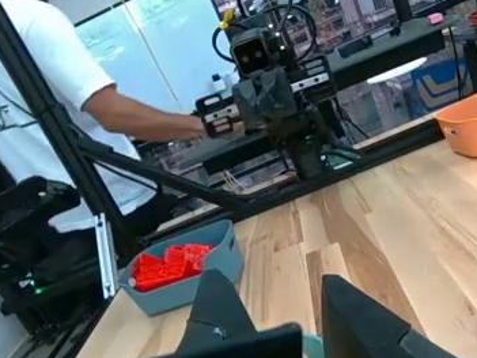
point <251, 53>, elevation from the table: 243 millimeters
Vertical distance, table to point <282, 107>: 168 millimeters
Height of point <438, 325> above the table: 0 millimeters
